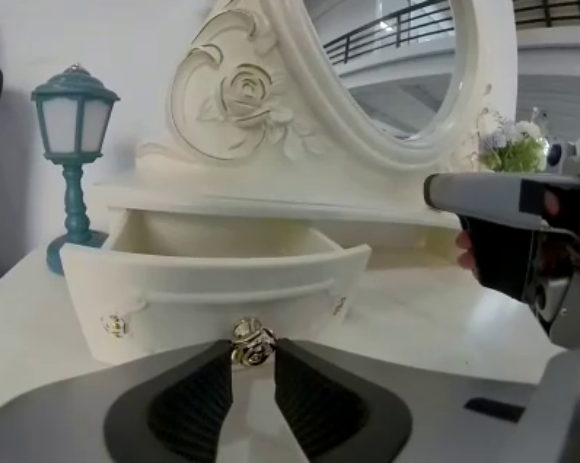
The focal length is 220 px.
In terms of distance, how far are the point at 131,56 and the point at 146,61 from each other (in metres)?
0.027

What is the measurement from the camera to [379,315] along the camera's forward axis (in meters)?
0.215

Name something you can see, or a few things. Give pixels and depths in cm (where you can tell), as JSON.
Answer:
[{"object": "metal rose knob", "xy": [251, 344]}, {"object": "teal lantern lamp", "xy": [73, 168], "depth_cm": 13.1}, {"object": "oval mirror", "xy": [388, 15]}]

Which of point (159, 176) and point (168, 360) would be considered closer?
point (168, 360)

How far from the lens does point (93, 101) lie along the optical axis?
115 mm

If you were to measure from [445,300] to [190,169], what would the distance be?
367mm

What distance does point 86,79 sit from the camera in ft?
0.352

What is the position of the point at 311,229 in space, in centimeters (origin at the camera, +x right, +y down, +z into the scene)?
(1.8, -0.2, 18.3)

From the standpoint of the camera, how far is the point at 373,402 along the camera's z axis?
0.055 metres

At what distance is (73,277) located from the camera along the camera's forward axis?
7.0 cm

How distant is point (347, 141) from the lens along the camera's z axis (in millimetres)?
300

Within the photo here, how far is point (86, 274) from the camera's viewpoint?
0.233ft

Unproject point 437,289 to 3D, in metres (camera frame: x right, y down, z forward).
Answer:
(0.220, 0.083, 0.298)

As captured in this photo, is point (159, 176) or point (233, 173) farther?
point (233, 173)

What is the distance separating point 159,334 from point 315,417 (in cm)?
8.4

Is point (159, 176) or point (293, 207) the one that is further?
point (159, 176)

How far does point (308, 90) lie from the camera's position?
0.820 feet

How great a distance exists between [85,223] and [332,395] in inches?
9.41
